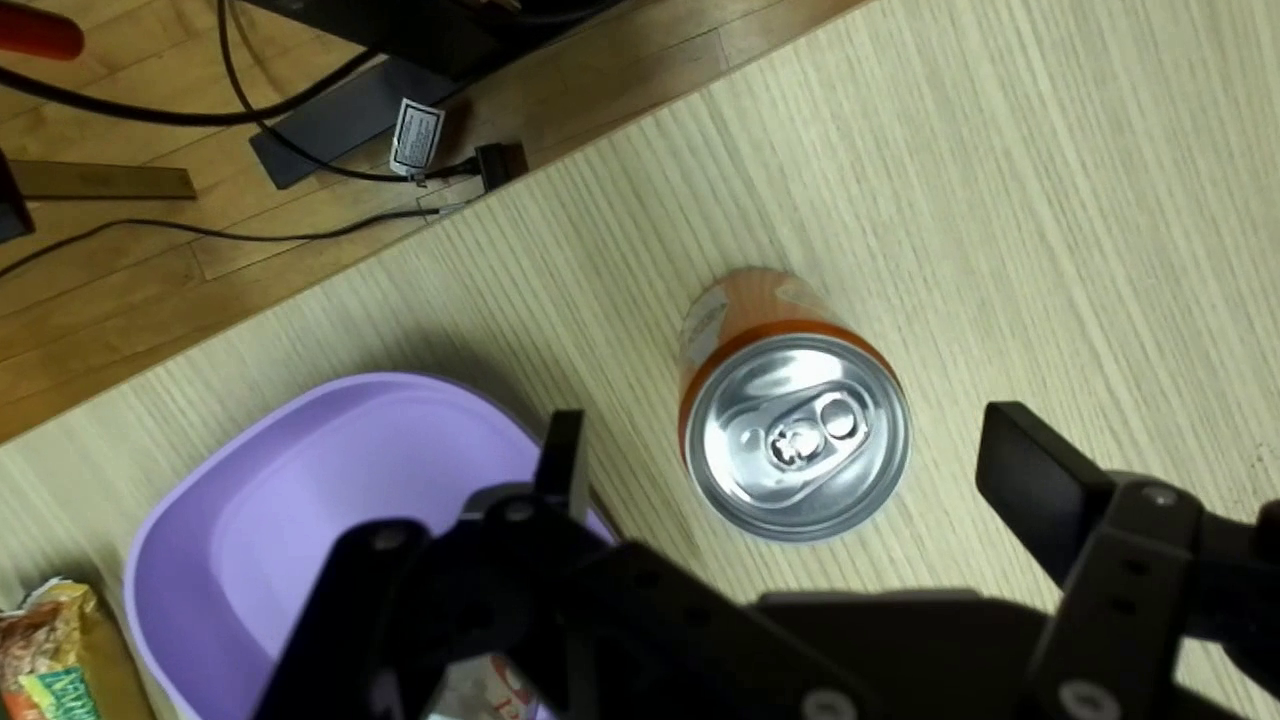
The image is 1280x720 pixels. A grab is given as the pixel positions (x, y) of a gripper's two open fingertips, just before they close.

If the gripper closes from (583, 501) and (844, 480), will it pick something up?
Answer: No

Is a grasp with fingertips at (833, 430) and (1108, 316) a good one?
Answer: No

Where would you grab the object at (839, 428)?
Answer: [[652, 454], [914, 346]]

